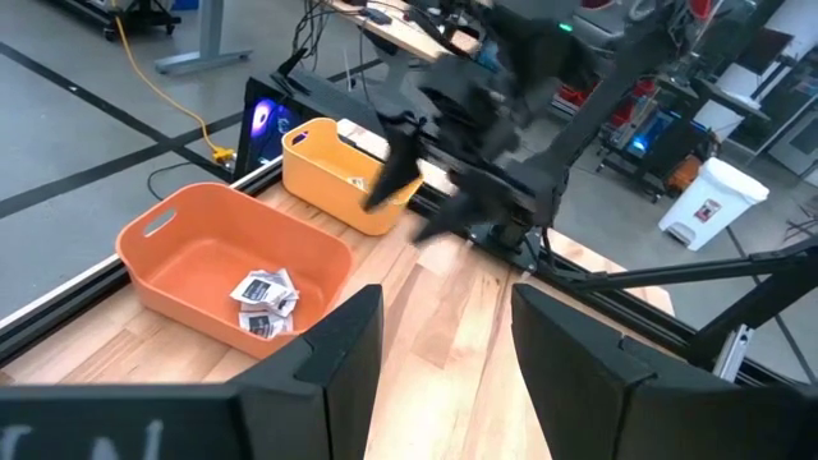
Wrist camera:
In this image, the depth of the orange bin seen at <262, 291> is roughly 17.8 inches.
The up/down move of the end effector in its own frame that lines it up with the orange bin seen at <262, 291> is 6.3 inches down.
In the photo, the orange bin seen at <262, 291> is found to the left of the gripper.
